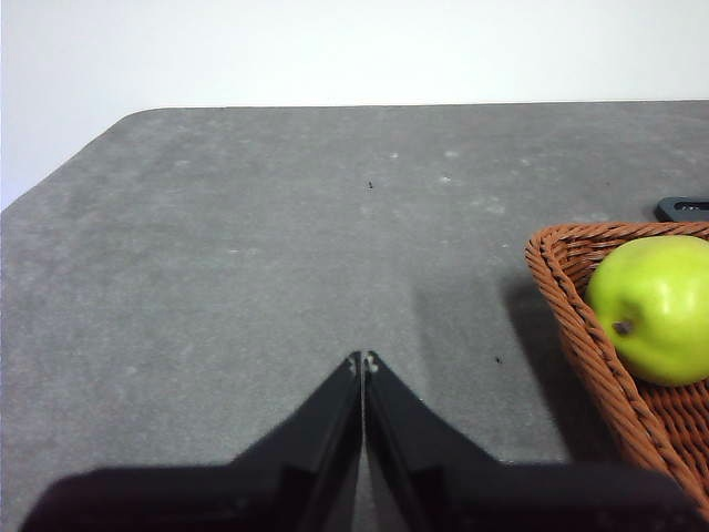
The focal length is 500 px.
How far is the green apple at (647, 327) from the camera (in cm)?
25.2
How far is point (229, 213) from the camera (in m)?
0.46
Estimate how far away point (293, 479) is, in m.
0.06
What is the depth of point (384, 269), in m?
0.38
